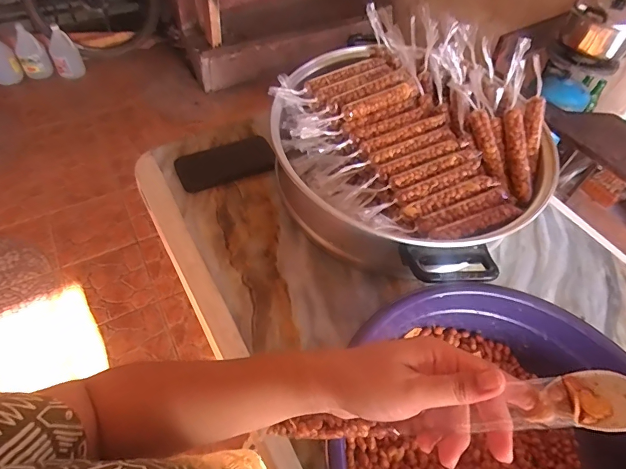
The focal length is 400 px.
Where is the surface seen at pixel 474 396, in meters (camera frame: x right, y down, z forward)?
(0.101, 0.102, 0.263)

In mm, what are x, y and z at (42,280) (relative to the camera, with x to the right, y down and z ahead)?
(-982, 169, 1396)

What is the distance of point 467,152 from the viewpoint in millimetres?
593

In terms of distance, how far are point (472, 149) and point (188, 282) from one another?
17.41 inches

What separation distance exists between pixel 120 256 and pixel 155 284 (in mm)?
193

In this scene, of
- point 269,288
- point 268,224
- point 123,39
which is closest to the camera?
point 269,288

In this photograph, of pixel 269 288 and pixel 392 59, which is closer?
pixel 269 288

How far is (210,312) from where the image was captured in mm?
514

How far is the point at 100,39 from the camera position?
7.249 feet

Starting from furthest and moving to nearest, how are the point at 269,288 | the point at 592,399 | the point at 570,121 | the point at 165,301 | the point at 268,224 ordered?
the point at 165,301 > the point at 570,121 > the point at 268,224 > the point at 269,288 > the point at 592,399

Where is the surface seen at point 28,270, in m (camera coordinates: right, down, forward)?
(-1.053, 0.132, 1.420)

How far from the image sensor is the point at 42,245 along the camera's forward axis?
1444 mm

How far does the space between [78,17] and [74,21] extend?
9.0 cm

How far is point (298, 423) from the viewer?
35.0 cm

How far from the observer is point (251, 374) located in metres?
0.305

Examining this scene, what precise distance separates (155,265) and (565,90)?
1.590 meters

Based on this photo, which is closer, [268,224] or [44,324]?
[268,224]

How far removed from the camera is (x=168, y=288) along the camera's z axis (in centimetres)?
145.2

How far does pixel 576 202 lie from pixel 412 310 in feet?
5.481

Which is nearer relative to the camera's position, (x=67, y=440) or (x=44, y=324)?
(x=67, y=440)

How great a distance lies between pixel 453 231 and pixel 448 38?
0.332 meters

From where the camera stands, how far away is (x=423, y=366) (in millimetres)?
278

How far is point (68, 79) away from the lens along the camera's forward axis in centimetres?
202.5
